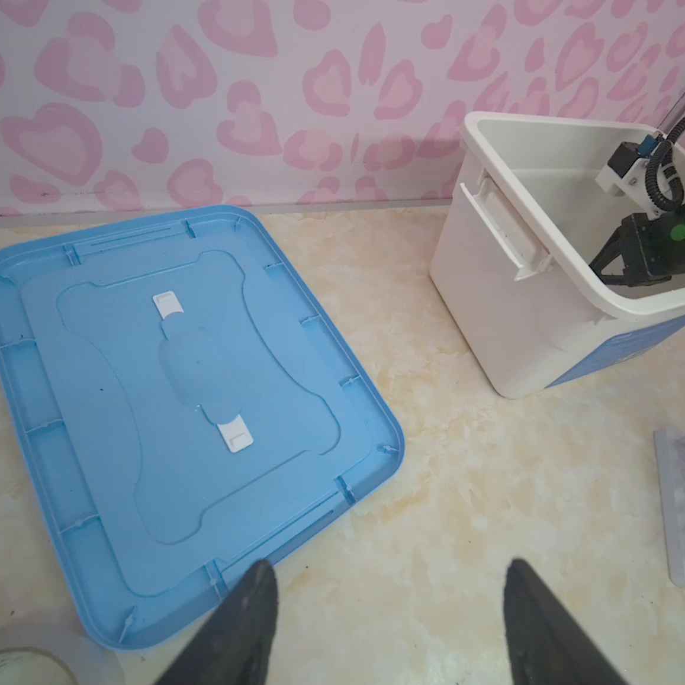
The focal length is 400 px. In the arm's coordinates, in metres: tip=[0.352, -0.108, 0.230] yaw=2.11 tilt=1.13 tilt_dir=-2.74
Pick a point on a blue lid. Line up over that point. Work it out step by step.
Blue lid: pixel (206, 425)
Spot straight below the gripper: (294, 645)
Gap right in the picture ≈ -0.087 m
Gap up in the picture ≈ 0.136 m
Picture right, in the arm's axes = (cos(yaw), sin(yaw)) = (cos(2.11), sin(2.11)) = (-0.513, 0.858)
Picture up, in the arm's axes = (-sin(yaw), cos(yaw)) = (-0.858, -0.513)
Move = gap right × picture right + gap up × picture up = -0.087 × (-0.513, 0.858) + 0.136 × (-0.858, -0.513) = (-0.072, -0.144) m
Goal = tip + move = (0.352, -0.108) + (-0.072, -0.144) = (0.280, -0.252) m
Distance to move = √((-0.072)² + (-0.144)²) = 0.161 m
Lined up before moving (within 0.02 m)? 0.161 ≥ 0.02, so no
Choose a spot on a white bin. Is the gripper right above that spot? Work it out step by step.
White bin: pixel (546, 324)
Spot straight below the gripper: (294, 645)
Gap right in the picture ≈ 0.171 m
Gap up in the picture ≈ 0.202 m
Picture right, in the arm's axes = (cos(yaw), sin(yaw)) = (cos(2.11), sin(2.11)) = (-0.513, 0.858)
Picture up, in the arm's axes = (-sin(yaw), cos(yaw)) = (-0.858, -0.513)
Move = gap right × picture right + gap up × picture up = 0.171 × (-0.513, 0.858) + 0.202 × (-0.858, -0.513) = (-0.261, 0.043) m
Goal = tip + move = (0.352, -0.108) + (-0.261, 0.043) = (0.091, -0.065) m
Distance to move = √((-0.261)² + 0.043²) = 0.265 m
Lined up (within 0.02 m)? 0.265 ≥ 0.02, so no
